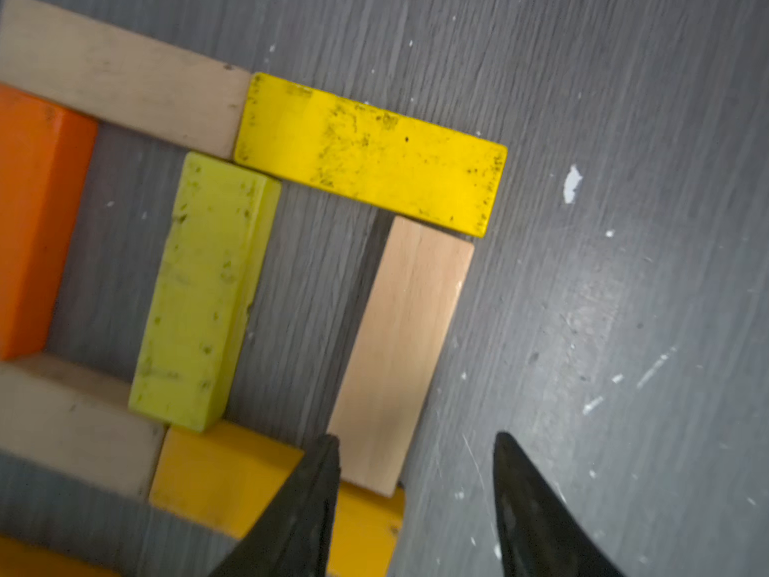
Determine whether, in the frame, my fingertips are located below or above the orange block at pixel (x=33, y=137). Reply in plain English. In the frame, the fingertips are below the orange block at pixel (x=33, y=137).
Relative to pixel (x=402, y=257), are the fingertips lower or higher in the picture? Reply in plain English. In the picture, the fingertips appear lower than pixel (x=402, y=257).
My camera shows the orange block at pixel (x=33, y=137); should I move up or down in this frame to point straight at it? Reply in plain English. Shift up, then it points at the orange block at pixel (x=33, y=137).
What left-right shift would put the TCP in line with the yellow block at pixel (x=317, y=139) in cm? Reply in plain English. Something like 3.0 centimetres left.
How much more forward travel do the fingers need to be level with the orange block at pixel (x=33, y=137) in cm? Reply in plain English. About 6.0 centimetres, forward only.
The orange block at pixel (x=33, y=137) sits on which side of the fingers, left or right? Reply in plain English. The answer is left.
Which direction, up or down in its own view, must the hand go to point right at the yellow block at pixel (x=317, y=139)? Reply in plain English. Direction: up.
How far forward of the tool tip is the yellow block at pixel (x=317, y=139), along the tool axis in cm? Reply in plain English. About 5.5 centimetres.
